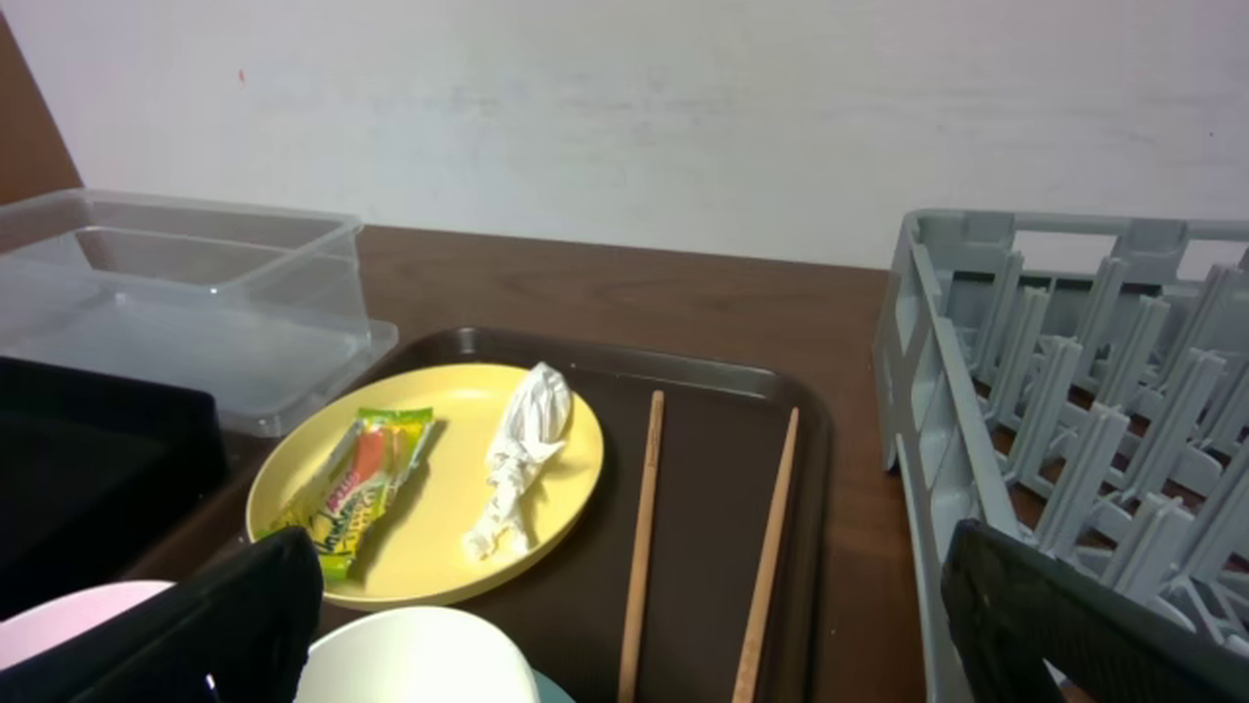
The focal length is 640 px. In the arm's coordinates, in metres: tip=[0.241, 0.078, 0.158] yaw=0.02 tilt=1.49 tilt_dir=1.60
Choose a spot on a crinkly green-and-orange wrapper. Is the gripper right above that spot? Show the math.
Crinkly green-and-orange wrapper: pixel (344, 498)
Spot straight below the gripper: below the image
Gap right in the image ≈ -0.153 m
Gap up in the image ≈ 0.180 m
Image right, in the arm's axes = (cos(yaw), sin(yaw)) = (cos(0.02), sin(0.02)) = (1.000, 0.020)
Image up, in the arm's axes = (-sin(yaw), cos(yaw)) = (-0.020, 1.000)
Move = gap right × image right + gap up × image up = -0.153 × (1.000, 0.020) + 0.180 × (-0.020, 1.000) = (-0.157, 0.177) m
Goal = tip + move = (0.241, 0.078) + (-0.157, 0.177) = (0.084, 0.255) m
Length of the move = √((-0.157)² + 0.177²) = 0.237 m
Lined up (within 0.02 m)? 0.237 ≥ 0.02, so no
